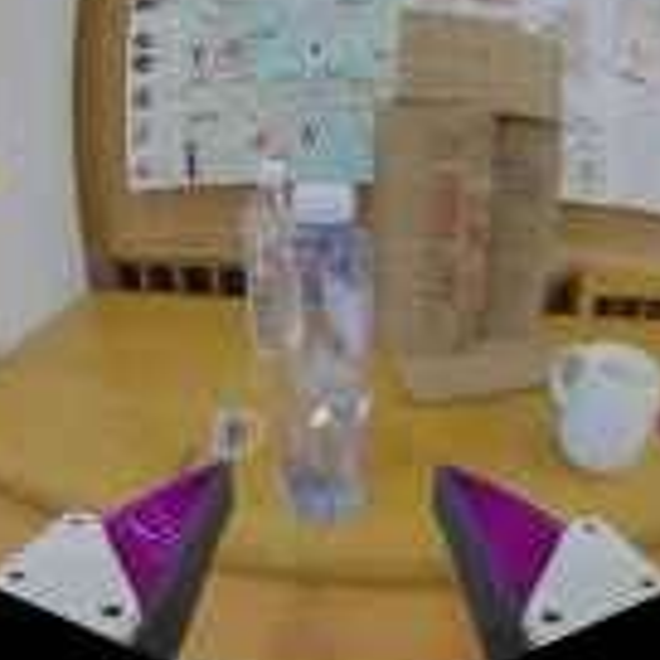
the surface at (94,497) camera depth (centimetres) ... 29
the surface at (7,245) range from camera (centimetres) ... 48
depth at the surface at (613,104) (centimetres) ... 51
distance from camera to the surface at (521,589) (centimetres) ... 8
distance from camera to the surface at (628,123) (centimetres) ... 51
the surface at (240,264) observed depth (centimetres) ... 73
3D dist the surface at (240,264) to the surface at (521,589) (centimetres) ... 71
